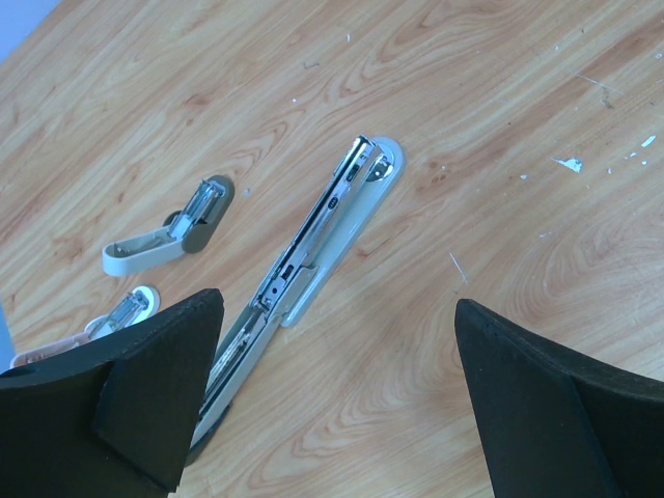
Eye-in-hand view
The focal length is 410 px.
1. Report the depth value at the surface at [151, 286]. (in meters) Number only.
0.344
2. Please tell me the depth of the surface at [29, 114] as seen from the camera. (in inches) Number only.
17.2
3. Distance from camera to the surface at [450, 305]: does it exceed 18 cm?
yes
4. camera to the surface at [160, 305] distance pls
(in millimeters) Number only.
340
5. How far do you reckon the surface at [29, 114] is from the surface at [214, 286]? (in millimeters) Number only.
319
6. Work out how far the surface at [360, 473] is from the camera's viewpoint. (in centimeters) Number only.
26.4
